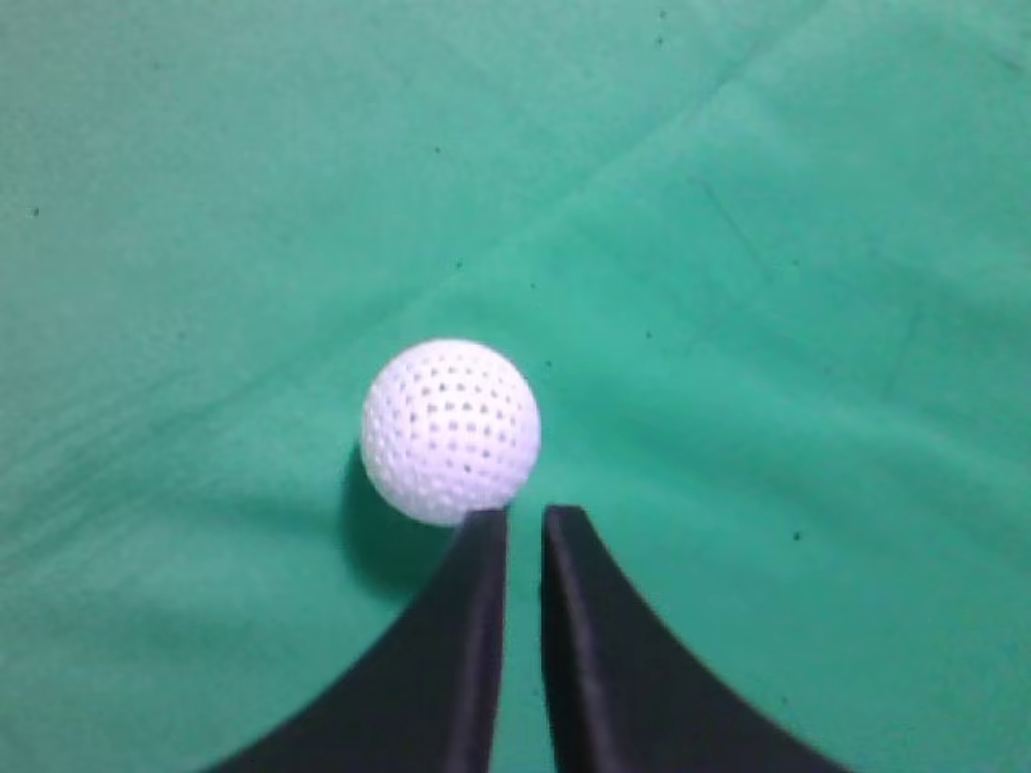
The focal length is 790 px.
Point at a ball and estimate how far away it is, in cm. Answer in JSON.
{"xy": [448, 414], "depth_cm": 15.8}
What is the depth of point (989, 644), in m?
0.214
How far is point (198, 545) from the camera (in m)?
0.201
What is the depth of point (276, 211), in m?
0.200
